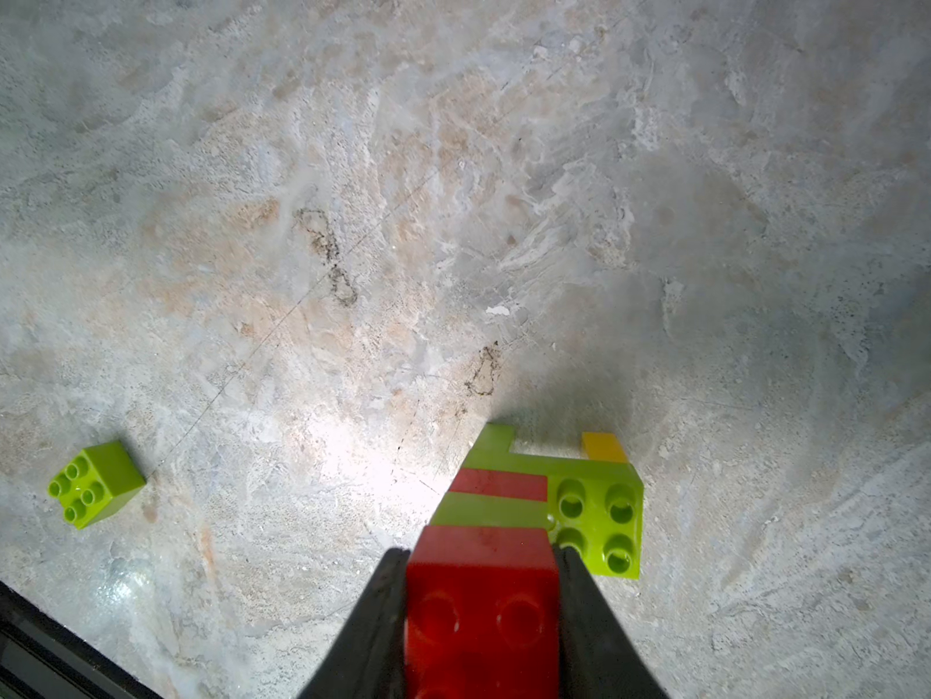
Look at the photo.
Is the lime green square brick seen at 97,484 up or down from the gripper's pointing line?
down

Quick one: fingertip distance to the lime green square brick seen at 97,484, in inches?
10 in

